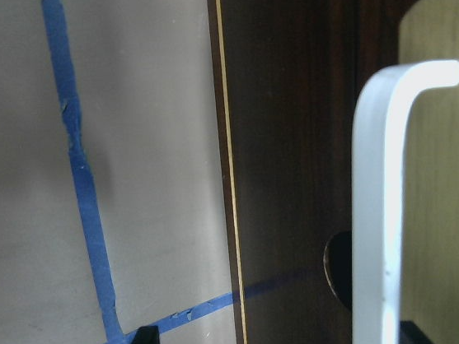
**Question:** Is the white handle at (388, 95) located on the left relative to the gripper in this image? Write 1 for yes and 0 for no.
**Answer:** 0

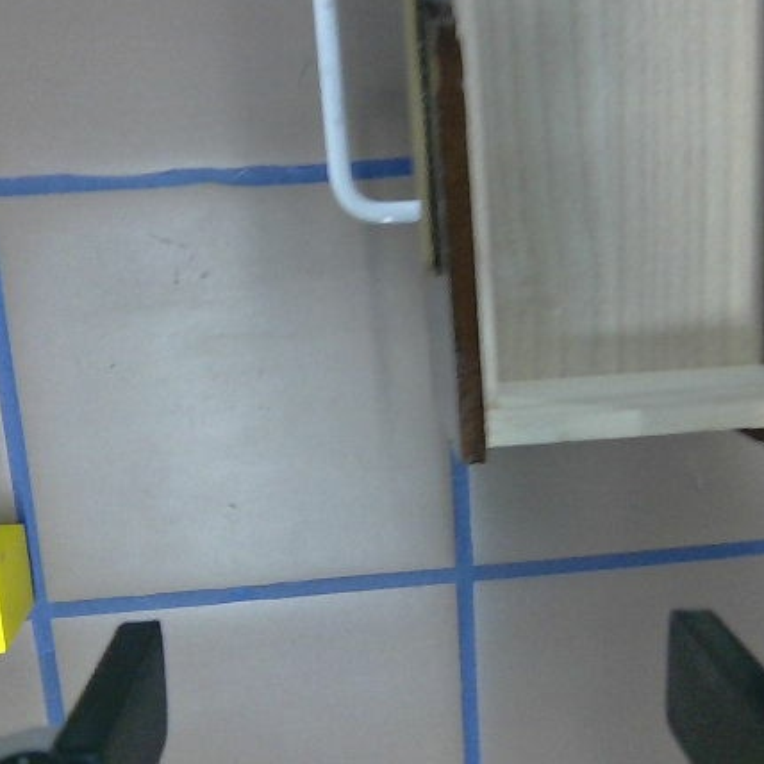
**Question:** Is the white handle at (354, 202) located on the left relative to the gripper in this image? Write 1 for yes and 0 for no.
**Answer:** 1

